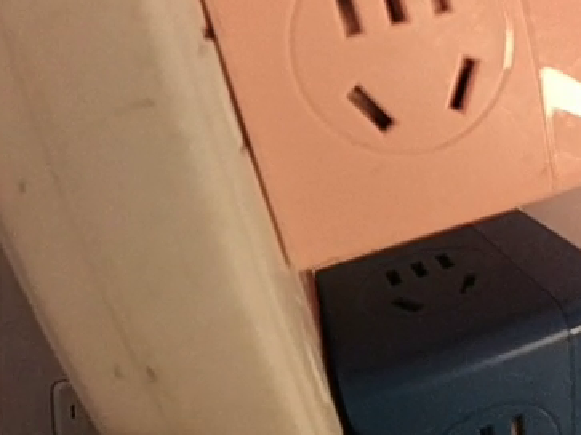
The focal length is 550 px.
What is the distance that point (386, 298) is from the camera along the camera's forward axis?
0.108m

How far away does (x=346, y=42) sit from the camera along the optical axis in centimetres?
6.3

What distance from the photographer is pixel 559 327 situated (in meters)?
0.086

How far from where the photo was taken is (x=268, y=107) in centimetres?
6.4

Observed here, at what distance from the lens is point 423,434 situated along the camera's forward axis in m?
0.088

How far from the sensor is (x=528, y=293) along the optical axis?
96 millimetres

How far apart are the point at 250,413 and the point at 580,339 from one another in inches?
2.41

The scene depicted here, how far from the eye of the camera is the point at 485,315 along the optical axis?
9.3 cm

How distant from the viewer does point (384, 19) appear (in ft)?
0.203

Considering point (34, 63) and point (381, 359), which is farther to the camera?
point (381, 359)

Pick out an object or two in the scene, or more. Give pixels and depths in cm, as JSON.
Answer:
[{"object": "strip", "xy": [90, 231], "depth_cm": 5.4}, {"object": "blue cube", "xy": [492, 375], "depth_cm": 8.6}]

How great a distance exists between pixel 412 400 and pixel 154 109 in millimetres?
64

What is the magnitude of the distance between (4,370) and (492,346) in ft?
0.401

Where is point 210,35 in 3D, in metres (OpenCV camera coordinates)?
(-0.009, -0.021, 0.060)

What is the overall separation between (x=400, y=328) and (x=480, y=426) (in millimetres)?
23

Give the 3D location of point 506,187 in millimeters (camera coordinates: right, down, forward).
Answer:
(30, -4, 72)

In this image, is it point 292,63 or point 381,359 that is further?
point 381,359

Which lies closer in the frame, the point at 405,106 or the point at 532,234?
the point at 405,106
